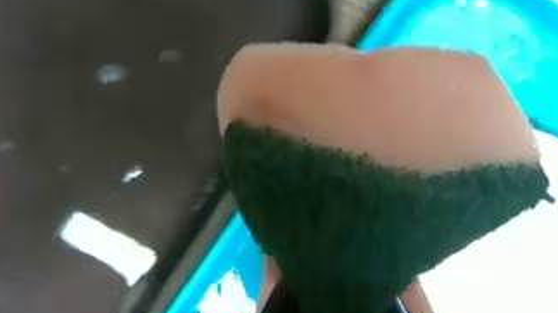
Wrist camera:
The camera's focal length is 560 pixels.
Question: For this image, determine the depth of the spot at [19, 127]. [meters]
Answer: 0.284 meters.

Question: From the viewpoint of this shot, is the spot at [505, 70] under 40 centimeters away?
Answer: Yes.

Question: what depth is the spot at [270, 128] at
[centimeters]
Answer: 7.8 centimeters.

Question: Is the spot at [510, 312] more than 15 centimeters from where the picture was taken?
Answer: Yes.

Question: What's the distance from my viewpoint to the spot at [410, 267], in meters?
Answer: 0.076 meters.

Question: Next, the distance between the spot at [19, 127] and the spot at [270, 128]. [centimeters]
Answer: 24.0 centimeters.

